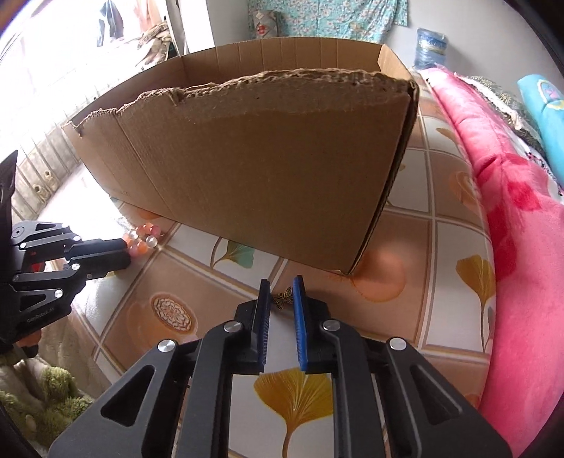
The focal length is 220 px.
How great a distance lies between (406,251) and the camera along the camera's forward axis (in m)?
0.13

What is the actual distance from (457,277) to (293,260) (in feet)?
0.38

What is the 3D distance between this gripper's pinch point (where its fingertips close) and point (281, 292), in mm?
1

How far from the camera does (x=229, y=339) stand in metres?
0.07

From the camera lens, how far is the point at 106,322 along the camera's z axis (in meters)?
0.12

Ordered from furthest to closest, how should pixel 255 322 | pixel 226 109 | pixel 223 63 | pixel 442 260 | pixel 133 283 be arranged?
pixel 223 63 > pixel 133 283 > pixel 442 260 > pixel 255 322 > pixel 226 109

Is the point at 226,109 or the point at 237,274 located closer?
the point at 226,109

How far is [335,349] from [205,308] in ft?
0.29

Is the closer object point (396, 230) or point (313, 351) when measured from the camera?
point (313, 351)

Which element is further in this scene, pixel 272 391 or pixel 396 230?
pixel 396 230

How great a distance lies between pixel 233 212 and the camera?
4.71 inches

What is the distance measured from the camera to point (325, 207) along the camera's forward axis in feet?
0.29

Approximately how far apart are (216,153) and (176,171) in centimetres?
3.8

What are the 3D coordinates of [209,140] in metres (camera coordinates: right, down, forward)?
(-0.028, -0.037, 0.079)

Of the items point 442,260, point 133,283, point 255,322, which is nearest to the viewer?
point 255,322

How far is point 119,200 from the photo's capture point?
201mm

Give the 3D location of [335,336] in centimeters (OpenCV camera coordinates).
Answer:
(2.1, 3.9, 7.4)

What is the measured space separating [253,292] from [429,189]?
0.552ft

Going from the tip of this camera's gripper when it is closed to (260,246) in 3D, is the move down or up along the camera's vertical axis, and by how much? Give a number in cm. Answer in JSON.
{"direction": "up", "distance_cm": 2.8}

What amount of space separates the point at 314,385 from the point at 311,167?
107 mm

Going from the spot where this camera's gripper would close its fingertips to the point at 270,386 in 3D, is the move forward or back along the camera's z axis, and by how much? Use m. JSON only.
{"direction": "back", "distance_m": 0.032}

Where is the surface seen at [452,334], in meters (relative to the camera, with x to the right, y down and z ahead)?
(0.104, 0.061, 0.090)

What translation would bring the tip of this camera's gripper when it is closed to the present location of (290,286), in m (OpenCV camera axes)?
(0.006, -0.003, 0.003)

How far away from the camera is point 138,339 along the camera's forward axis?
0.12 meters

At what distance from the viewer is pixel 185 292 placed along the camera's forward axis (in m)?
0.14

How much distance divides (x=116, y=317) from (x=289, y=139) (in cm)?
17.2

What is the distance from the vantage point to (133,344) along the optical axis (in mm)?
113
